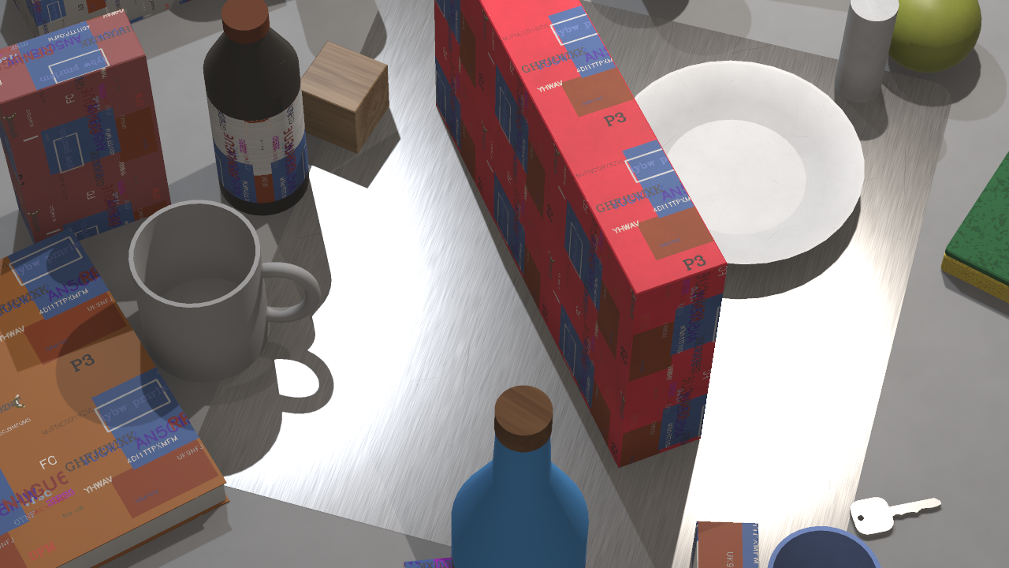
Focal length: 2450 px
Input: Tell me the distance from the camera to the surface at <373, 169>. In metres, please. Roughly is fine.
Output: 1.7 m or so.
Input: Give me the range from the camera to the plate seen at <757, 155>. In metres, please. Roughly is fine.
Output: Roughly 1.7 m from the viewpoint.
Input: Find which of the block seen at <344, 96> and the box seen at <586, 212> lies farther from the camera.
Output: The block is the farther one.
Input: What's the straight distance from the plate seen at <757, 155> over to the block seen at <344, 96> (metres)? Roughly is fine.
Output: About 0.3 m apart.
Input: Tell me how far into the scene the bottle seen at <256, 112> sits, measured from the camera. In metres, please. Roughly is fine.
Output: Looks like 1.6 m.
Input: For this image, determine the depth of the surface at <11, 446>. In metres, please. Roughly is fine.
Output: It's about 1.6 m away.
